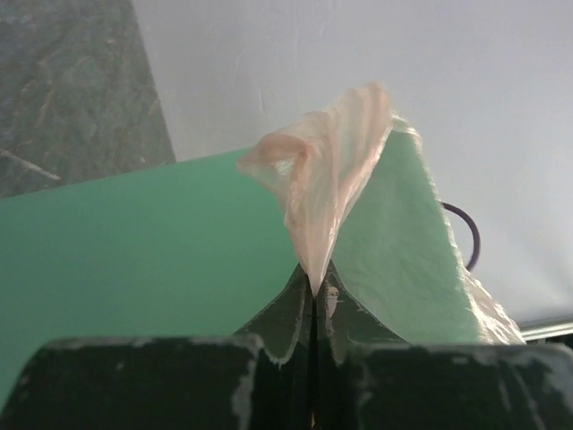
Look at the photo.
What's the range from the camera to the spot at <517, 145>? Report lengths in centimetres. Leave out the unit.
74.9
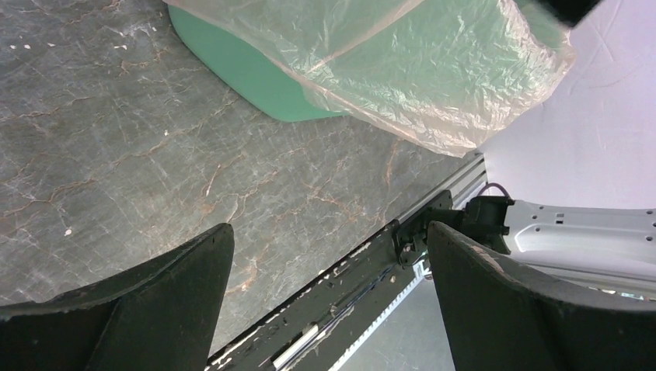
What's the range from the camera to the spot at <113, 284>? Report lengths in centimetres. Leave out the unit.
8.2
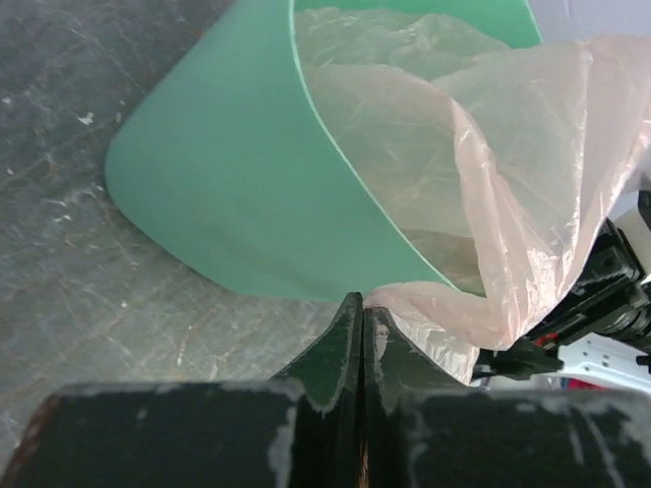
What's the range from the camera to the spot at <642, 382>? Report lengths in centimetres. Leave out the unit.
50.0
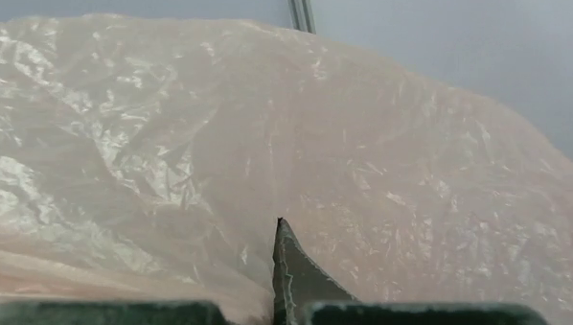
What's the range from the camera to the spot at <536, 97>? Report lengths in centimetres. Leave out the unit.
58.5
